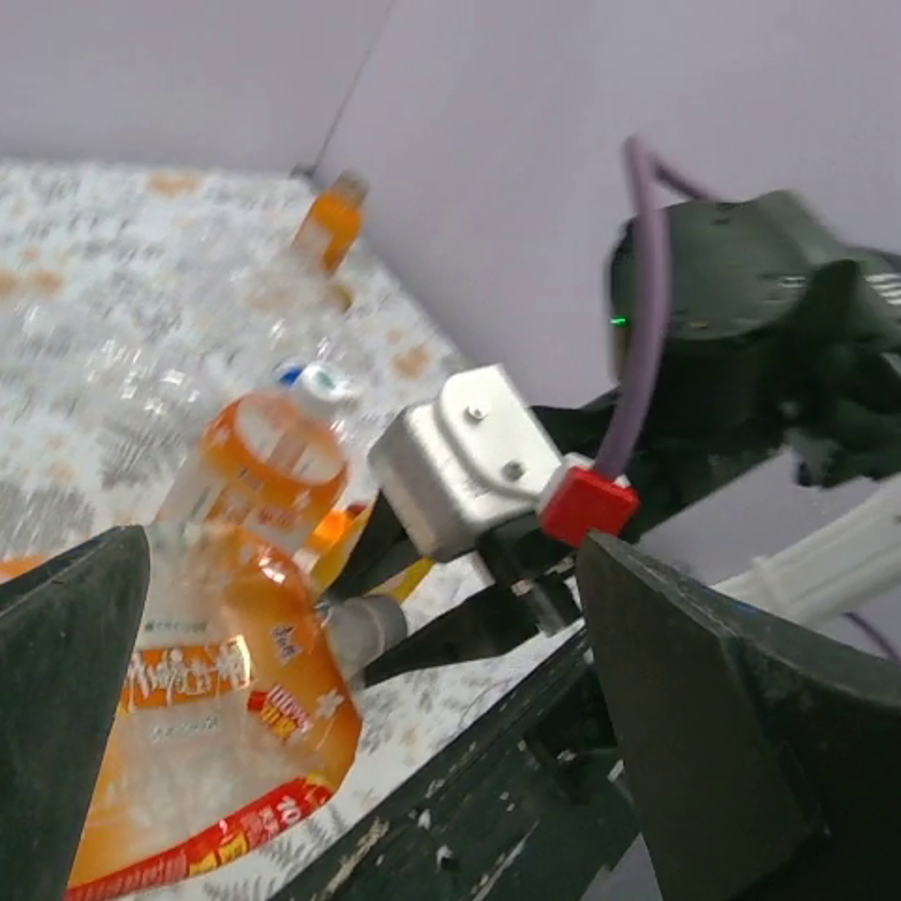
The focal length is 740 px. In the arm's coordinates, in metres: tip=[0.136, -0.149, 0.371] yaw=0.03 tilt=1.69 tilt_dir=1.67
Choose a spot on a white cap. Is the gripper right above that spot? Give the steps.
White cap: at (323, 393)
Going straight down, the gripper lands at: (165, 782)
Gap right in the image ≈ 0.047 m
Gap up in the image ≈ 0.242 m
Image right, in the arm's axes = (cos(yaw), sin(yaw)) = (cos(0.03), sin(0.03)) = (1.000, 0.030)
Image up, in the arm's axes = (-sin(yaw), cos(yaw)) = (-0.030, 1.000)
Move = gap right × image right + gap up × image up = 0.047 × (1.000, 0.030) + 0.242 × (-0.030, 1.000) = (0.040, 0.243) m
New position = tip + move = (0.136, -0.149) + (0.040, 0.243) = (0.176, 0.094) m
Length of the move = √(0.040² + 0.243²) = 0.246 m
Lined up (within 0.02 m)? 0.246 ≥ 0.02, so no
